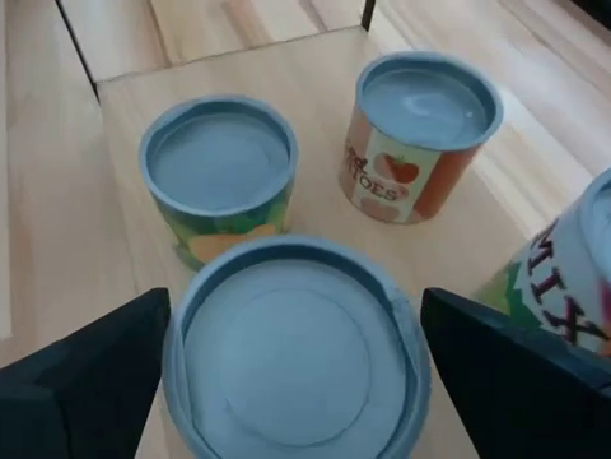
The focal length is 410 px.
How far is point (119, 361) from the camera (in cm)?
7.6
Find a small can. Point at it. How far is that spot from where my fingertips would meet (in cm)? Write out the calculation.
Where the fingertips would meet: at (304, 303), depth ≈ 10.9 cm
Small can: at (428, 110), depth ≈ 19.1 cm
Ahead = object depth − fingertip depth = 19.1 − 10.9 = 8.2 cm
Right of the fingertips ≈ 6.6 cm
Down from the fingertips ≈ -7.5 cm
Straight-line distance = √(ahead² + right² + down²) = √(8.2² + 6.6² + (-7.5)²) = 12.9 cm
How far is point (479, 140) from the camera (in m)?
0.175
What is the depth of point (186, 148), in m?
0.182
